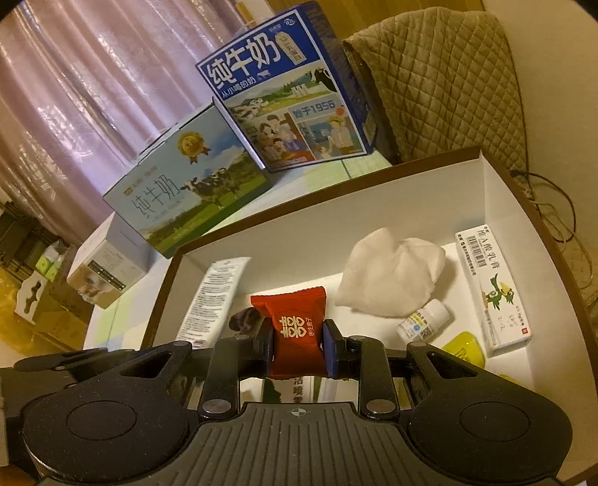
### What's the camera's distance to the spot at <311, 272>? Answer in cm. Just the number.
32.5

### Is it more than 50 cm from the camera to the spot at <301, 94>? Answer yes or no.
No.

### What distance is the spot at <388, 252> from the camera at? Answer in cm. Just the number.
23.2

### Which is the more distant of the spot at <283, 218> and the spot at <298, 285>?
spot at <298, 285>

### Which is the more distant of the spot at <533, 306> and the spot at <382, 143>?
spot at <382, 143>

